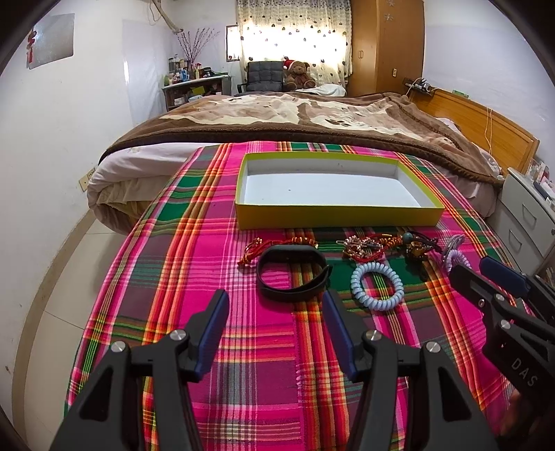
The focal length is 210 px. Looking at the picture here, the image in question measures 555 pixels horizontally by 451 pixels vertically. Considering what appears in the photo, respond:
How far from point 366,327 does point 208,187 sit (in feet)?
0.951

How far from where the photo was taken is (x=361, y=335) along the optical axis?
0.252 feet

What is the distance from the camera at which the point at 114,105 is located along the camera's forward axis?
3.537ft

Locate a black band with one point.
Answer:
(293, 272)

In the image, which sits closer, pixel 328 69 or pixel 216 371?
pixel 216 371

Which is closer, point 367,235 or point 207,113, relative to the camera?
point 367,235

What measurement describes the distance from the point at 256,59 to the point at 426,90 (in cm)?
193.7

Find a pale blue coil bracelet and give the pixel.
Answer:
(377,286)

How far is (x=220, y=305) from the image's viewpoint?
10.1 cm

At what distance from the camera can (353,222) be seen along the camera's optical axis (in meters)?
0.235

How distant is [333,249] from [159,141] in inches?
25.03

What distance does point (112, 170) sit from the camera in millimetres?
512

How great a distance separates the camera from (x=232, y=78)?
206.7 centimetres

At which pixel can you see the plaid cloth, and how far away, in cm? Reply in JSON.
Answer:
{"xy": [194, 263], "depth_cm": 20.2}

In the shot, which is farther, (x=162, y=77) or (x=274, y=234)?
(x=162, y=77)

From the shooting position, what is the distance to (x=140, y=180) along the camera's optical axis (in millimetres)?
555

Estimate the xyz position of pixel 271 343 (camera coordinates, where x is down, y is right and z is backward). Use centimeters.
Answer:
(8.0, -0.2, -14.7)

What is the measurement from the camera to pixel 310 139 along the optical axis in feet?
1.836

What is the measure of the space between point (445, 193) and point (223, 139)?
23.23 inches

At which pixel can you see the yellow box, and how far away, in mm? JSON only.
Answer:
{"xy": [333, 217], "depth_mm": 228}

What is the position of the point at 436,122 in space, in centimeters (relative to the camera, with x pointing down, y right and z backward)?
(-74.7, 104.7, -92.0)
